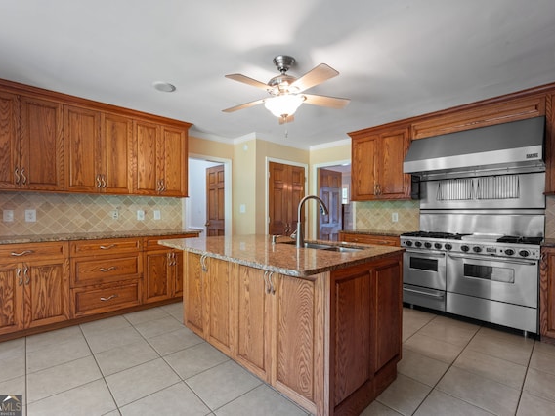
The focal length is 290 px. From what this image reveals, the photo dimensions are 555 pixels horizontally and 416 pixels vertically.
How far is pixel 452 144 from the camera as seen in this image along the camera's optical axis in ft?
10.9

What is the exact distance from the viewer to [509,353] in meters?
2.43

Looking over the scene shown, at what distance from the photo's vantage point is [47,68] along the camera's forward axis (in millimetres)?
2431

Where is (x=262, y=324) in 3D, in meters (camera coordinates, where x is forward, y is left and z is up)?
(1.90, 0.10, -0.78)

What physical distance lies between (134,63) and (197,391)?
2.57 meters

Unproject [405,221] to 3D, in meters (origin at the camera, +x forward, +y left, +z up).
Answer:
(4.14, -1.85, -0.19)

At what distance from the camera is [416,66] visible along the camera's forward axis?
245 centimetres

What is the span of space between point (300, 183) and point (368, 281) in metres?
3.65

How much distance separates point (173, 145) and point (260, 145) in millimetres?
1393

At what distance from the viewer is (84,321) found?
2.97 m

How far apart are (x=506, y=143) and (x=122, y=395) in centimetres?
396

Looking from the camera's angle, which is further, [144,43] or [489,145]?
[489,145]

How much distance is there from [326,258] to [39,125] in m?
3.15

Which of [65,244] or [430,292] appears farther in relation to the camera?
[430,292]

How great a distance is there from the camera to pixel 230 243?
2.37 metres

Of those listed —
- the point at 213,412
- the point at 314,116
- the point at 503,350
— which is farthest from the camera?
the point at 314,116

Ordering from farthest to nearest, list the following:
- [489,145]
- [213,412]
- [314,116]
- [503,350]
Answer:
1. [314,116]
2. [489,145]
3. [503,350]
4. [213,412]

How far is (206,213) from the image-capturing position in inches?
213

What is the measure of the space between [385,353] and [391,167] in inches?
104

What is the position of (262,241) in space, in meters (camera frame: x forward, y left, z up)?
(2.56, 0.14, -0.30)

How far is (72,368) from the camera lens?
212cm

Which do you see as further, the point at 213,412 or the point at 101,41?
the point at 101,41

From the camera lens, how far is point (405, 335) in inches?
110
